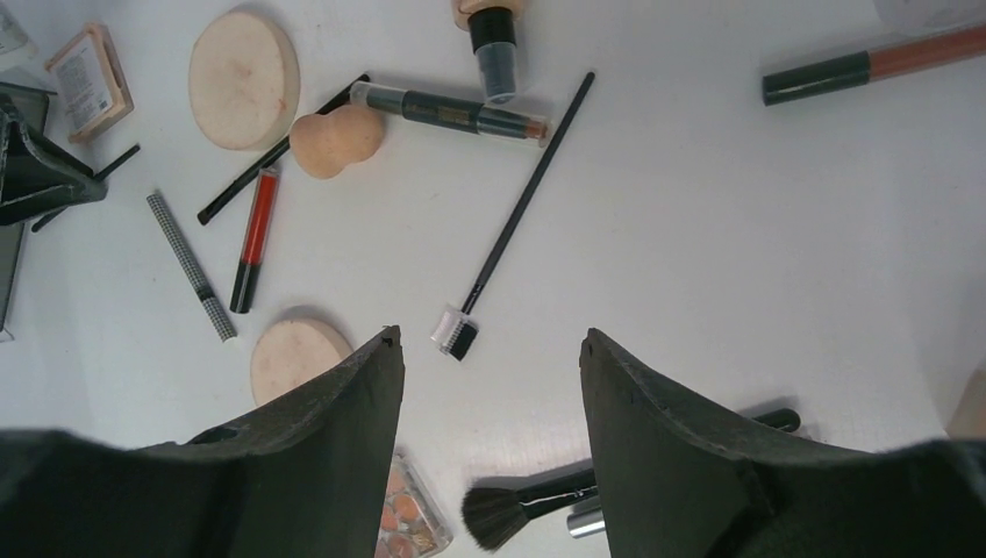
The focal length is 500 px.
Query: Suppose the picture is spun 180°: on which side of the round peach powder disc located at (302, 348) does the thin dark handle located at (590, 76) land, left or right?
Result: left
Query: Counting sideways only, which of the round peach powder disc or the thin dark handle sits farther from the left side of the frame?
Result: the thin dark handle
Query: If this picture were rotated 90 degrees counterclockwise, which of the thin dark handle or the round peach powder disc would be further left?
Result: the thin dark handle
